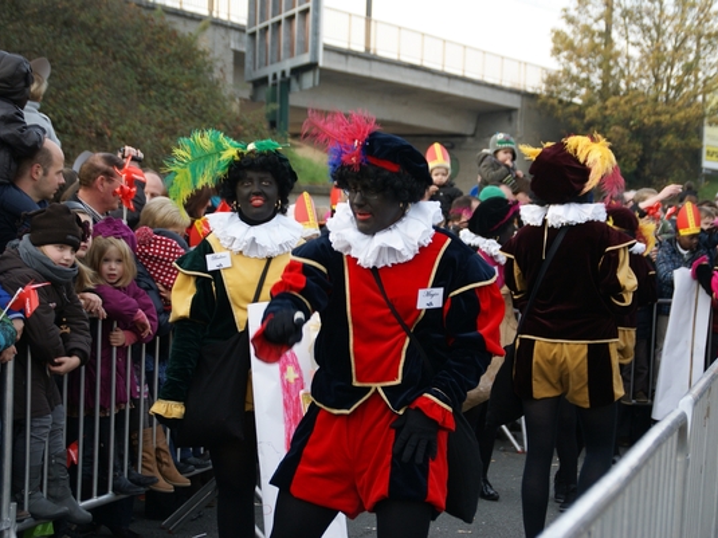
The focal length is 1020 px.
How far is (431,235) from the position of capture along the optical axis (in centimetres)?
372

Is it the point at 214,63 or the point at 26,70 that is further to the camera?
the point at 214,63

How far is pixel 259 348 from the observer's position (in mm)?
3374

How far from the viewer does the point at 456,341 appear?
12.0 ft

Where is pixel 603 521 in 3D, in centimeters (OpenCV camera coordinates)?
(52, 53, 216)

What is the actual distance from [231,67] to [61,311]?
21052 millimetres

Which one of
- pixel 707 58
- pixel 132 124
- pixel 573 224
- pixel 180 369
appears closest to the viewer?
pixel 180 369

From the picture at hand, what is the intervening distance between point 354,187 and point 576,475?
3786 mm

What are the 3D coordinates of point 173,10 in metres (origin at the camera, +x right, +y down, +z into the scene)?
(-4.25, -5.94, 23.47)

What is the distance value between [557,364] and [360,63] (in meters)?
25.9

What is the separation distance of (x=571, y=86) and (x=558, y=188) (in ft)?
109

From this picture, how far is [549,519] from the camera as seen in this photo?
649 cm

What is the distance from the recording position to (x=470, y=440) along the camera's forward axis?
3.73 metres

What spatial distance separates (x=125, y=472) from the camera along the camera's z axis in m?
5.77

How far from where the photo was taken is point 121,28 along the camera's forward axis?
19.3 meters

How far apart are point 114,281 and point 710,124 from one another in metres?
34.2

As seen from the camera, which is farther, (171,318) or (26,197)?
(26,197)

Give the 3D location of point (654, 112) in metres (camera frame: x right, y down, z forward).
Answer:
(10.31, -5.48, 35.65)

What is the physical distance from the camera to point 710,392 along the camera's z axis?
4.27 m

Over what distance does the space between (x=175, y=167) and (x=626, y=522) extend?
339 cm

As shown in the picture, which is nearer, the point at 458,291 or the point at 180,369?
the point at 458,291

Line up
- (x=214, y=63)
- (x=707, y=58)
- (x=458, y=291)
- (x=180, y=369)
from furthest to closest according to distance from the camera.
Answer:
(x=707, y=58) → (x=214, y=63) → (x=180, y=369) → (x=458, y=291)

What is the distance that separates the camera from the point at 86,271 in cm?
554
